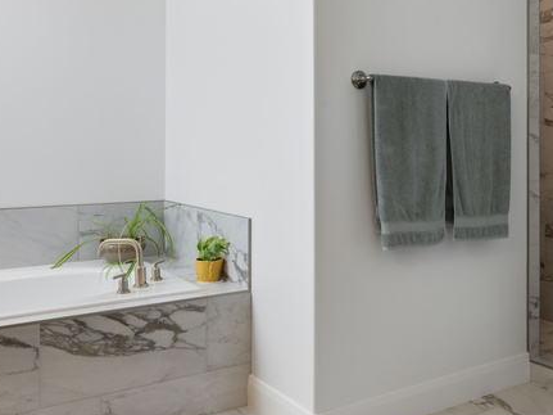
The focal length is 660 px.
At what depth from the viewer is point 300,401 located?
2.40m

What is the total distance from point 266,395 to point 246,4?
153 cm

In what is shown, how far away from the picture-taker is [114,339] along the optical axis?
2539mm

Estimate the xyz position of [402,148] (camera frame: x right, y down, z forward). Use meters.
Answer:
(0.46, -0.21, 2.32)

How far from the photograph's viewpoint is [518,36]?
2639 millimetres

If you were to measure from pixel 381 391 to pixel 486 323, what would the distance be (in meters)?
0.56

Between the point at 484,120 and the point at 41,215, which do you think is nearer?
the point at 484,120

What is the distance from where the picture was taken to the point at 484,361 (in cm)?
265

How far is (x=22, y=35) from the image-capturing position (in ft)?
10.8

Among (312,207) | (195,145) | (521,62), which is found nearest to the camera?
(312,207)

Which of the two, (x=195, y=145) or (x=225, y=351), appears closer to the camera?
(x=225, y=351)

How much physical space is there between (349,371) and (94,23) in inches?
84.3

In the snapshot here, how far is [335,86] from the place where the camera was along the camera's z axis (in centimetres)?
226

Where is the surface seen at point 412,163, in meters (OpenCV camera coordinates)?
(0.50, -0.16, 2.35)

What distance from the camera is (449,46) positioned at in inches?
96.9

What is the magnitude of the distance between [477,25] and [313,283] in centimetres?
123

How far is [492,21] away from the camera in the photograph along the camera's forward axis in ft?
8.40

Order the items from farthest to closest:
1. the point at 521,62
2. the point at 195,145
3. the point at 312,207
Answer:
the point at 195,145
the point at 521,62
the point at 312,207

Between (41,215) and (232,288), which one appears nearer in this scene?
(232,288)

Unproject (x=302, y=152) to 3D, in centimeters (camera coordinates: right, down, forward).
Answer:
(10, -19, 231)

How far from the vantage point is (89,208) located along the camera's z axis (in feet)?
11.4

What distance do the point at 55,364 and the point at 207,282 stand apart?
67cm

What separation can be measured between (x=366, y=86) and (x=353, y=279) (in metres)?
0.69
